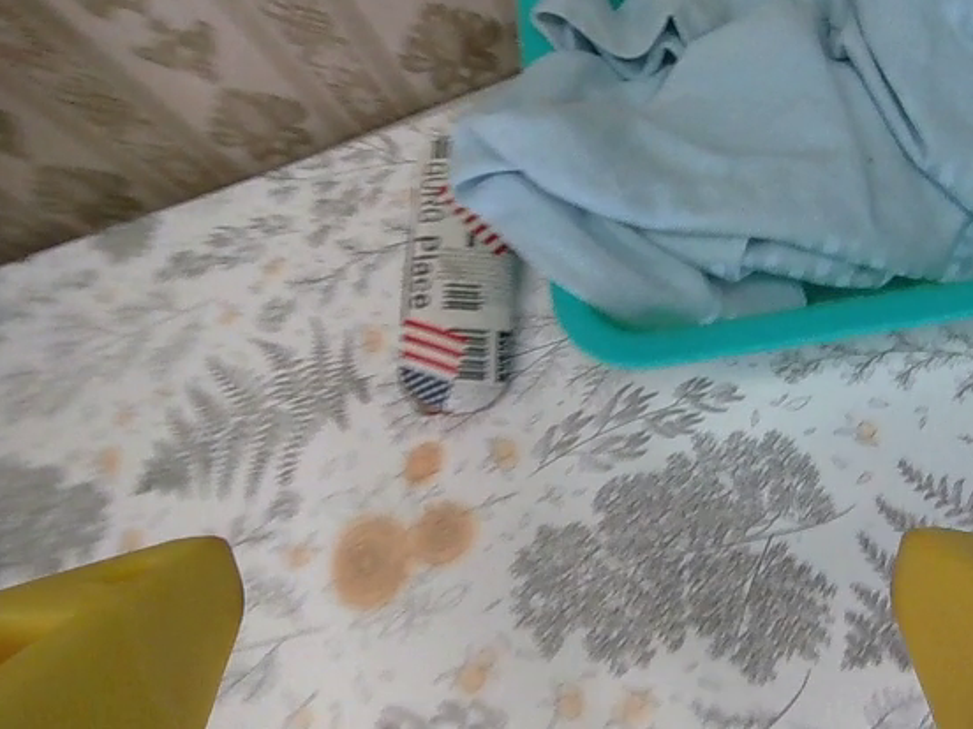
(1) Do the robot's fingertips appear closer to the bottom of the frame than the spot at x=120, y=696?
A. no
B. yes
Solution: A. no
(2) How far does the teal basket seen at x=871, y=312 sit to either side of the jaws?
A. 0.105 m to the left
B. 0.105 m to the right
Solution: B. 0.105 m to the right
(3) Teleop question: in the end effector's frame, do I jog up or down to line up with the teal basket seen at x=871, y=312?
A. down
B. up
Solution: A. down
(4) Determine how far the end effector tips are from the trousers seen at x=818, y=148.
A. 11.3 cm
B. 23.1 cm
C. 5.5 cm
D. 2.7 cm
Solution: B. 23.1 cm
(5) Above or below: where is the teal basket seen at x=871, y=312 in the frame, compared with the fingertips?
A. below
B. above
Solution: B. above
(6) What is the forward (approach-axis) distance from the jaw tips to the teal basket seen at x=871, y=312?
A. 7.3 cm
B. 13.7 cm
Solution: B. 13.7 cm
